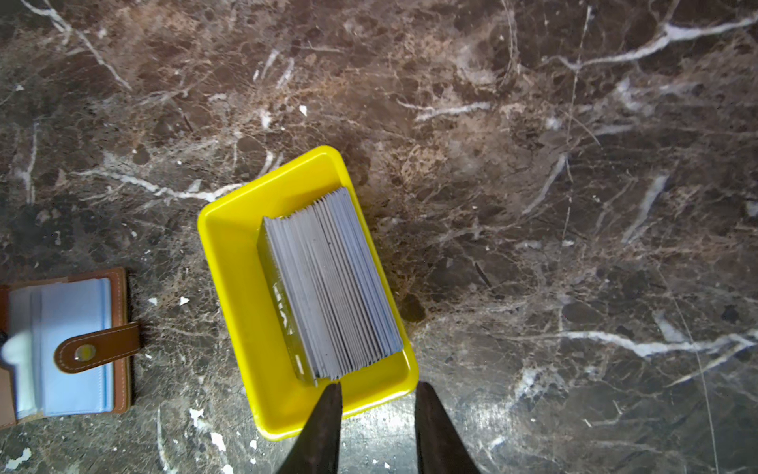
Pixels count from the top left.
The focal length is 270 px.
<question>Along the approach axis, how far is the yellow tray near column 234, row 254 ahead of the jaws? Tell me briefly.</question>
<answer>Still 90 mm.</answer>
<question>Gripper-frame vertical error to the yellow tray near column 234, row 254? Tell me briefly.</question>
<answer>Should be 6 mm up.</answer>
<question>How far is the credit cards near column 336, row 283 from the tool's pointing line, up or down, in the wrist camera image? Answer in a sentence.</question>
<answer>Moving 8 mm up aligns it.</answer>
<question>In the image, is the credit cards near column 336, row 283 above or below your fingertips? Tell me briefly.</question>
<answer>The credit cards near column 336, row 283 appears above the fingertips in the image.</answer>
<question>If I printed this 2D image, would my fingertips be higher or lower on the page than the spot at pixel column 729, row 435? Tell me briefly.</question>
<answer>In the 2D image, the fingertips appear higher than the spot at pixel column 729, row 435.</answer>
